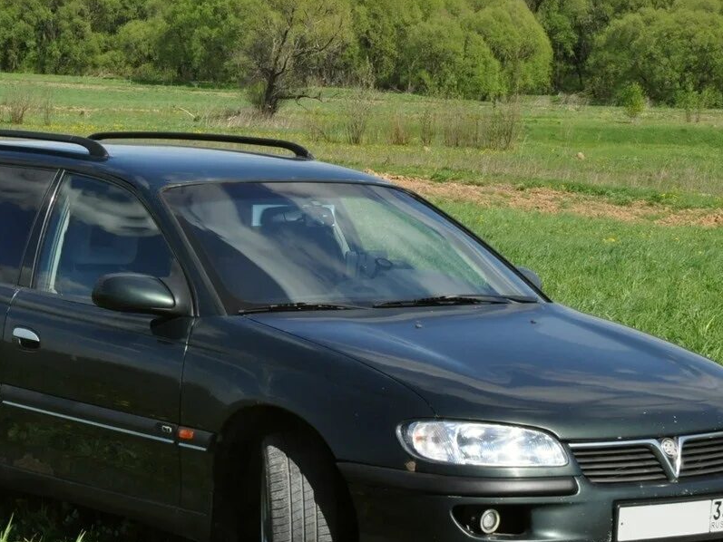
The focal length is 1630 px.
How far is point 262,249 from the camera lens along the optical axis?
19.6 ft

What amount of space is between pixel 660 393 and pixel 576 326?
31.6 inches

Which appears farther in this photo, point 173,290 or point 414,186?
point 414,186

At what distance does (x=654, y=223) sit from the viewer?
1053 inches

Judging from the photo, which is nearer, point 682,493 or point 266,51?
point 682,493

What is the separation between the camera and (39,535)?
20.6ft

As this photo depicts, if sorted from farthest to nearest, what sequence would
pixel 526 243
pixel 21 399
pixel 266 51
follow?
pixel 266 51
pixel 526 243
pixel 21 399

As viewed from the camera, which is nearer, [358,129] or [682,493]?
[682,493]

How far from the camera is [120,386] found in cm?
575

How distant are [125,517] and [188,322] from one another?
836mm

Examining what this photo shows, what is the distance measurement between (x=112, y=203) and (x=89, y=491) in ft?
3.68

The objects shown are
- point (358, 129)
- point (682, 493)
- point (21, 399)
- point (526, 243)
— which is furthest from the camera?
point (358, 129)

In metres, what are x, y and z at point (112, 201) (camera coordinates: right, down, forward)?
(-0.96, -0.27, 6.23)

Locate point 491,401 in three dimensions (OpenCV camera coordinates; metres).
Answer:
(0.39, 0.40, 4.98)

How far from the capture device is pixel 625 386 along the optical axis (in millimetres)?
5303

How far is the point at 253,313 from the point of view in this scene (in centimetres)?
562

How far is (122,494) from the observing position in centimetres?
578

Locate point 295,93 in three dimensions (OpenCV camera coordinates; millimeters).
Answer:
(-2825, -7553, 69292)

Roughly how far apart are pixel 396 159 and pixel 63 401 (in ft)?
118

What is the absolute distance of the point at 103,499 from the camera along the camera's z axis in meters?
5.85

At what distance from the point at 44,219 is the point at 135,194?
498 mm

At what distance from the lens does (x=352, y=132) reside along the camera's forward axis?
4950 centimetres

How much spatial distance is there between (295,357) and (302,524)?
55cm
